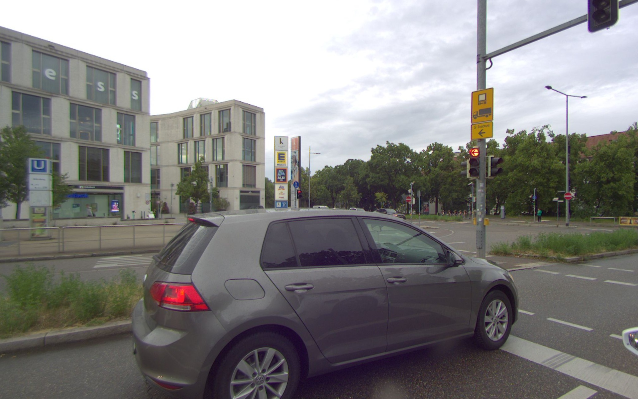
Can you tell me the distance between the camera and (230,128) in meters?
48.3

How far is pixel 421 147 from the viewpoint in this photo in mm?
73712

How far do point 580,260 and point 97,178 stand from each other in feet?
131

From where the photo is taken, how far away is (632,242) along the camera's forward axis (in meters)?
13.3

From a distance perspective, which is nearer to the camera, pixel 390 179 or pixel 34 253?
pixel 34 253

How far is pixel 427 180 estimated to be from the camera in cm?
6254

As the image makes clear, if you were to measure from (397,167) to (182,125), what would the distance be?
3840 centimetres

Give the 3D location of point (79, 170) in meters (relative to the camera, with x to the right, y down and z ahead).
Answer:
(-24.62, -3.08, 33.32)

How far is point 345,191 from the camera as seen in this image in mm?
59860

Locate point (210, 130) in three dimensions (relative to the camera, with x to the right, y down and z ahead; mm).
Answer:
(-17050, -10550, 50361)

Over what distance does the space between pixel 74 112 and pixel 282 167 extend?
2156 cm

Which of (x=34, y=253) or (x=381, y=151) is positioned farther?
(x=381, y=151)

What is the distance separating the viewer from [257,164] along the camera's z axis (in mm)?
51944

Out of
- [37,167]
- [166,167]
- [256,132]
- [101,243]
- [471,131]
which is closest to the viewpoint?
[471,131]

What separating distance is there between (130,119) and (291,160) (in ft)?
61.1

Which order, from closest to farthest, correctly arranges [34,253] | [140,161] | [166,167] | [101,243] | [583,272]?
[583,272] → [34,253] → [101,243] → [140,161] → [166,167]

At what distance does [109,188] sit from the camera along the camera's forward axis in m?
34.8

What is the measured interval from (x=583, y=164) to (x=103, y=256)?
5190 cm

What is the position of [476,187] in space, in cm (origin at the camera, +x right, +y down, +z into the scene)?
(2532, -221, 5360)

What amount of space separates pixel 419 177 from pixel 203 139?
36.6 meters

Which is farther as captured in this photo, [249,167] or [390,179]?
[390,179]

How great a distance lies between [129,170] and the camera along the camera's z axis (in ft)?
121

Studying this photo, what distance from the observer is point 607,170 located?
40.7 meters
